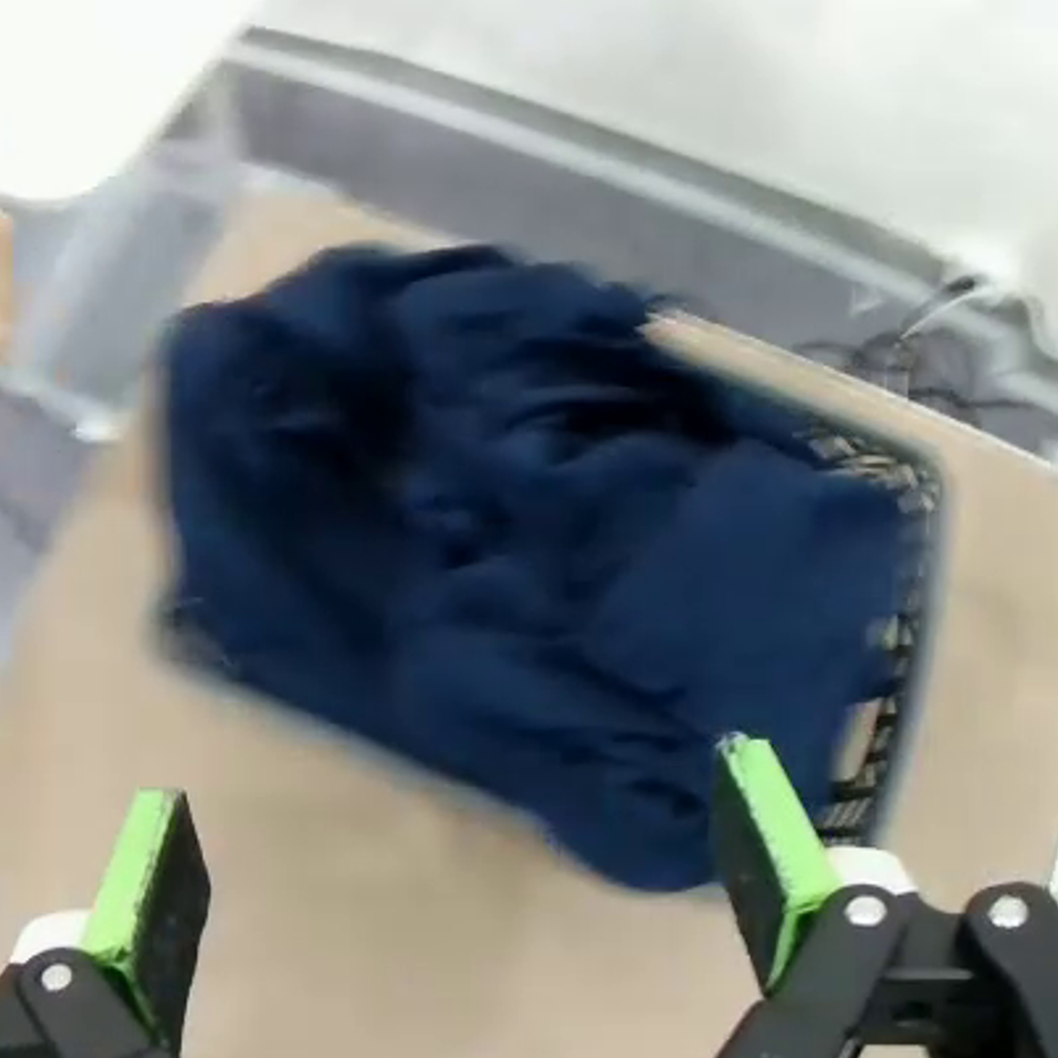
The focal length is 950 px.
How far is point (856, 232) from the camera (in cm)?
164.3
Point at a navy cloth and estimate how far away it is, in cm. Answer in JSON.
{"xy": [496, 538], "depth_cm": 34.9}
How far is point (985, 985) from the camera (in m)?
0.084
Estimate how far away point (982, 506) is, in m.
0.537
